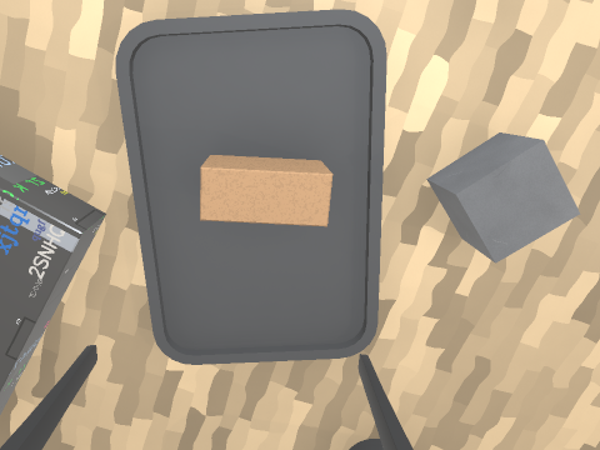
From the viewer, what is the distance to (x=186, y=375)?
317 mm

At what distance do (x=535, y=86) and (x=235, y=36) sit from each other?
18.5 cm

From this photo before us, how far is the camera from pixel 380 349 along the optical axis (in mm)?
324

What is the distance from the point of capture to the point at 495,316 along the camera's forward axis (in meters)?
0.324

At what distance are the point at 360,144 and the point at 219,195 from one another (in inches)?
3.96

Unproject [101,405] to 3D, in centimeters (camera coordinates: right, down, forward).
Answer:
(-15.4, 14.0, 31.9)

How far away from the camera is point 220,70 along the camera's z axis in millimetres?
253

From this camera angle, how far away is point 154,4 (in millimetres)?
241

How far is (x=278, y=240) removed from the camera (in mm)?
288

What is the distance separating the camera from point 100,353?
1.002 ft

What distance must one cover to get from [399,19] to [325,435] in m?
0.304

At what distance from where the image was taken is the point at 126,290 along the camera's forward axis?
0.292 m

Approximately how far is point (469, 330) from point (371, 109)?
179 millimetres

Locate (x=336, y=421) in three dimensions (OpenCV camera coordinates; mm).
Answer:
(28, 155, 341)
